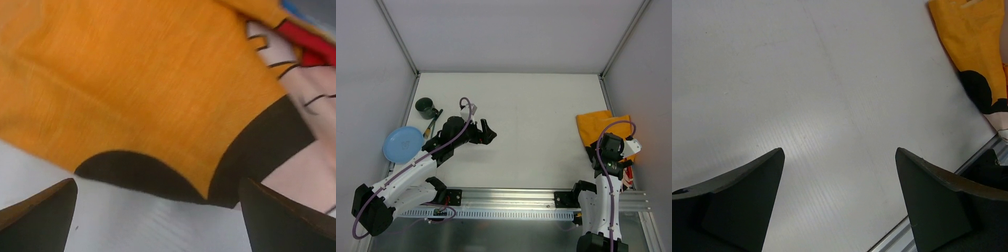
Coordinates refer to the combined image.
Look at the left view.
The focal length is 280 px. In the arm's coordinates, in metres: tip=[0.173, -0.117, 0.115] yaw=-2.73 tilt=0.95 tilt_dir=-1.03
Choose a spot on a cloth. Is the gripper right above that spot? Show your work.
Cloth: at (106, 68)
Spot straight below the gripper: (170, 179)
Offset right in the image ≈ -0.050 m
Offset up in the image ≈ 0.086 m
Image right, in the arm's axes = (cos(yaw), sin(yaw)) = (cos(-2.73), sin(-2.73)) = (-0.916, -0.400)
Image up, in the arm's axes = (-sin(yaw), cos(yaw)) = (0.400, -0.916)
Move = offset right × image right + offset up × image up = -0.050 × (-0.916, -0.400) + 0.086 × (0.400, -0.916) = (0.080, -0.059) m
Target = tip + move = (0.173, -0.117) + (0.080, -0.059) = (0.253, -0.176) m
Distance to move = √(0.080² + (-0.059)²) = 0.099 m
Lined up (within 0.02 m)? 0.099 ≥ 0.02, so no
